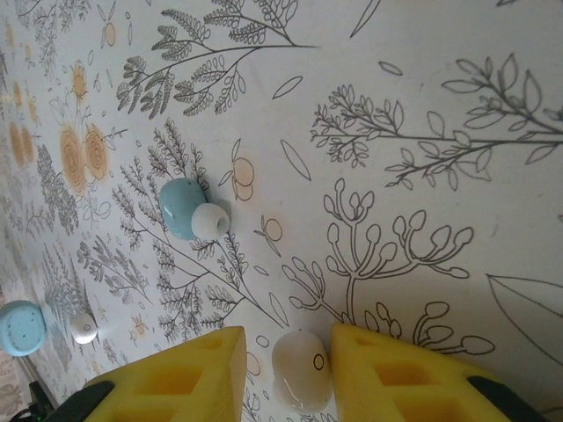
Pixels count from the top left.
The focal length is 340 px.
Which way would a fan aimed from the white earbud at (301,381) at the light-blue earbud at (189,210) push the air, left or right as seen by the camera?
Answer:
left
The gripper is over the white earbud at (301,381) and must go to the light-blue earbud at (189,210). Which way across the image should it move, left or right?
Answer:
left
